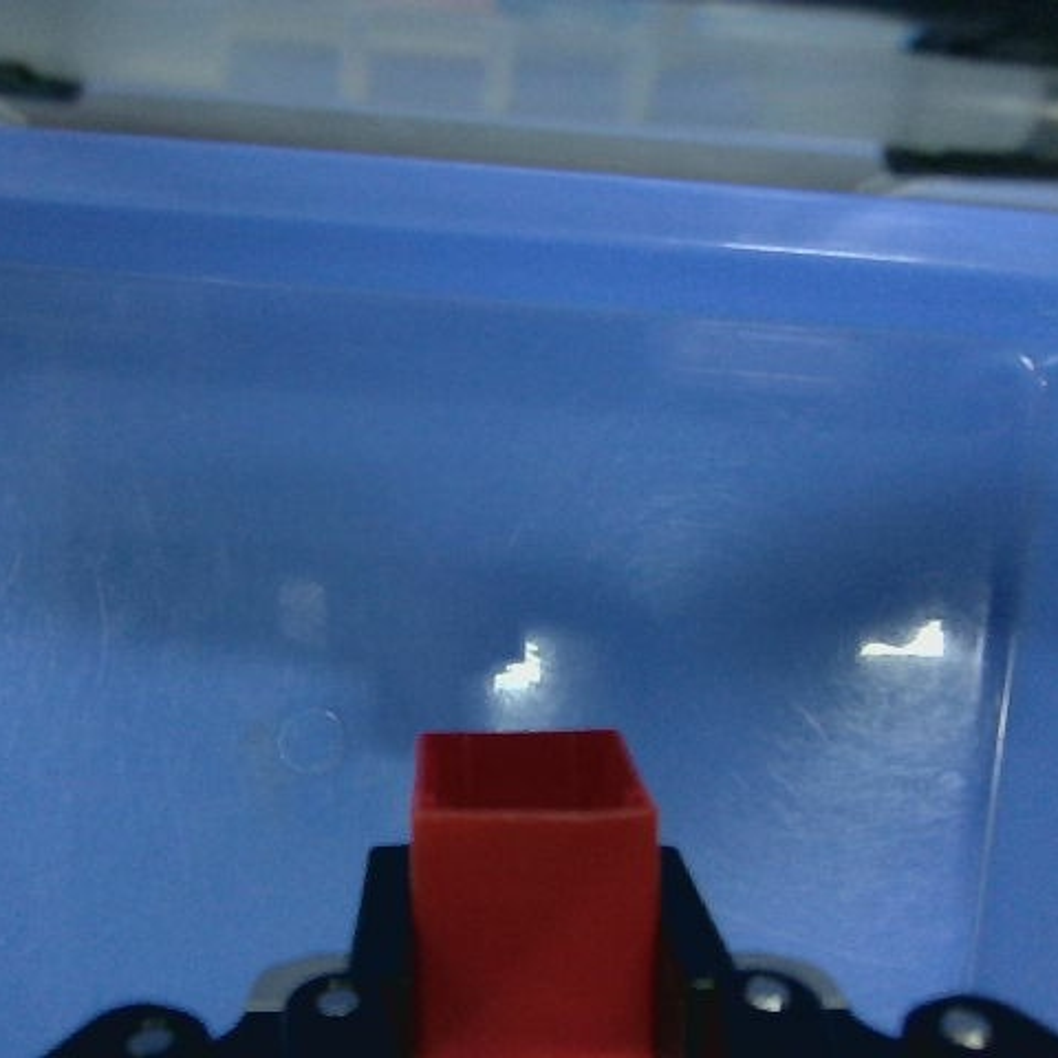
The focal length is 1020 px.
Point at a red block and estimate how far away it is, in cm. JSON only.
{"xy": [534, 847], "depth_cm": 12.9}
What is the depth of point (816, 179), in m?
0.202
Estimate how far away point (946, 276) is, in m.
0.215
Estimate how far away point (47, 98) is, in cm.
8.5
